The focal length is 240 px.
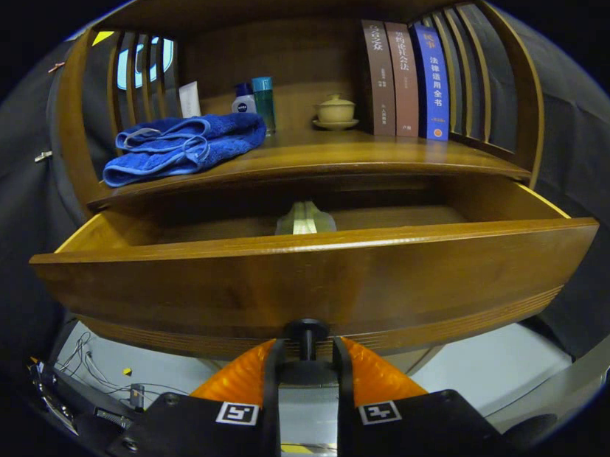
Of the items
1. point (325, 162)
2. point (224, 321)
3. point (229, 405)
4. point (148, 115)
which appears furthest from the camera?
point (148, 115)

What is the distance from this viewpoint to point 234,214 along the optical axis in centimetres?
34.2

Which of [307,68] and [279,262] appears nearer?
[279,262]

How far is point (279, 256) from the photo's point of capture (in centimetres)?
10.7

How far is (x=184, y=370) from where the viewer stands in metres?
0.69

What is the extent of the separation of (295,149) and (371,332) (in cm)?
23.0

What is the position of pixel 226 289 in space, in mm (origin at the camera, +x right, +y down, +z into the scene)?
(-41, 36, 118)

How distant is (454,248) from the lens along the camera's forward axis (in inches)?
4.12

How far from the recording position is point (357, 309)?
12.4 centimetres

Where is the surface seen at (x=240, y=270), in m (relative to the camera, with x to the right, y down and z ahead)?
(-0.031, 0.022, 0.111)

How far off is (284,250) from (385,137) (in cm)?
31.0

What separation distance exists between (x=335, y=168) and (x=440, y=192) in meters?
0.25

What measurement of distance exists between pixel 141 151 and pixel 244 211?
180 millimetres

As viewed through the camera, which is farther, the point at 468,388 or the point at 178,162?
the point at 468,388

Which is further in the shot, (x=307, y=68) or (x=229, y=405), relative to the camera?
(x=307, y=68)

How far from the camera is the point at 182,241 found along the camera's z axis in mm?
300

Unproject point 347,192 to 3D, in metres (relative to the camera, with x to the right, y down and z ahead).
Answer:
(0.066, -0.064, 0.366)

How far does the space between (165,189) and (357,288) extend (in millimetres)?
199

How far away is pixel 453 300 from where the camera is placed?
0.12 meters

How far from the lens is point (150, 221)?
1.025 feet

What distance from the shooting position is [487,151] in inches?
10.16

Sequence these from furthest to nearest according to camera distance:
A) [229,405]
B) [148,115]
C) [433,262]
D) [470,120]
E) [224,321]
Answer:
[148,115] > [470,120] > [224,321] > [433,262] > [229,405]

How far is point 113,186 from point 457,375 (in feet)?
3.49
